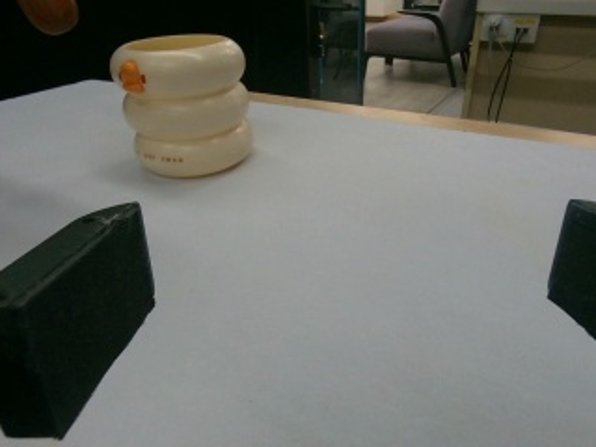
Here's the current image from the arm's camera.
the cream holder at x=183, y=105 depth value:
30.9 cm
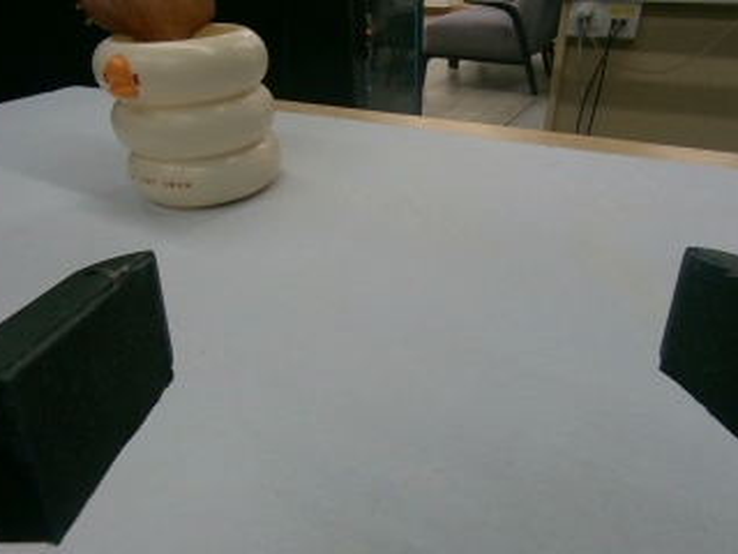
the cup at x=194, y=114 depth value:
29.5 cm
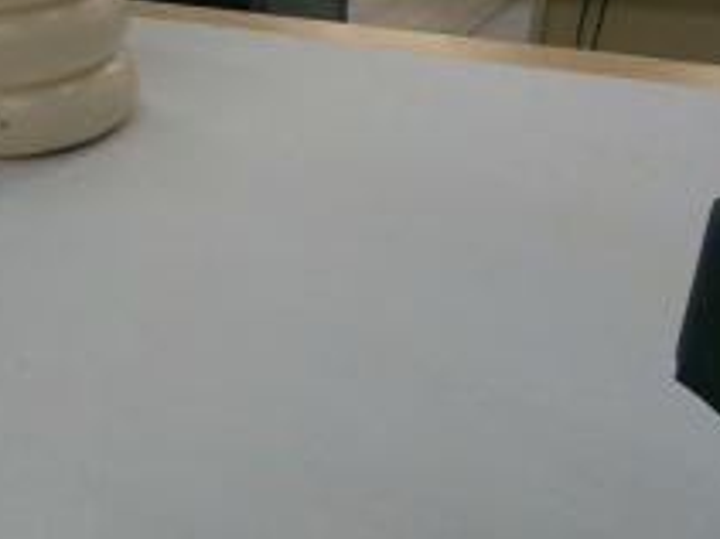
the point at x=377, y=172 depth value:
31.2 cm
